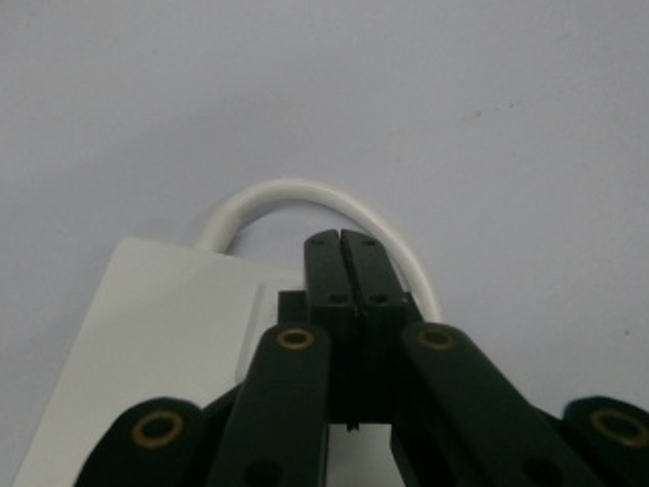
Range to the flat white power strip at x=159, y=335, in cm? About 10.6 centimetres
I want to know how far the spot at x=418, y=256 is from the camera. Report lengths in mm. About 142 millimetres
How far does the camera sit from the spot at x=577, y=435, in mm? About 57 millimetres
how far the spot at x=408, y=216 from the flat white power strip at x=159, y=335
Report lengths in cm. About 9.0 centimetres
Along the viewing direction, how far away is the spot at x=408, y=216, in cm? About 15.4 centimetres
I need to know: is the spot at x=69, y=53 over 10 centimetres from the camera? Yep
